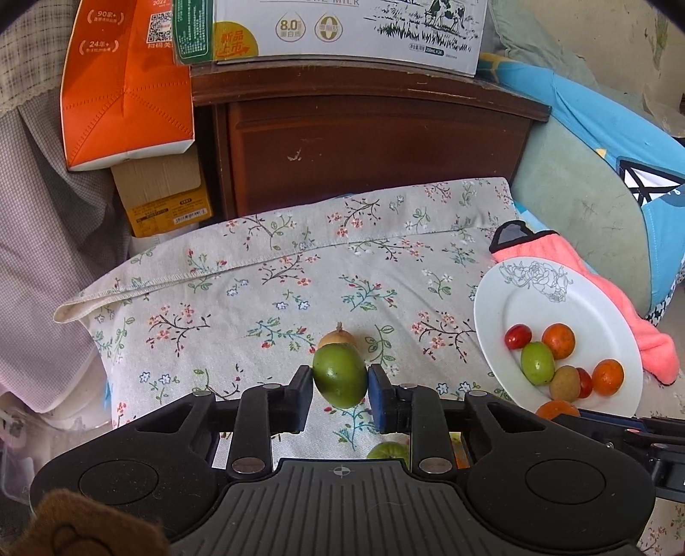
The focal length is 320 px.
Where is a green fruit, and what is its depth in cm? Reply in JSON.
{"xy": [341, 379], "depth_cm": 14.3}
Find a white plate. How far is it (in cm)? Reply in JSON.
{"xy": [534, 292], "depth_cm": 28.2}
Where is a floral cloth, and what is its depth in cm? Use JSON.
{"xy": [222, 309], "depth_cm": 25.2}
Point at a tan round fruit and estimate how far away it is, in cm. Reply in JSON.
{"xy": [564, 387], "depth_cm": 19.1}
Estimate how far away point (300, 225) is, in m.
0.30
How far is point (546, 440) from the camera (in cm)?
6.1
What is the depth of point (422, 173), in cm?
37.3
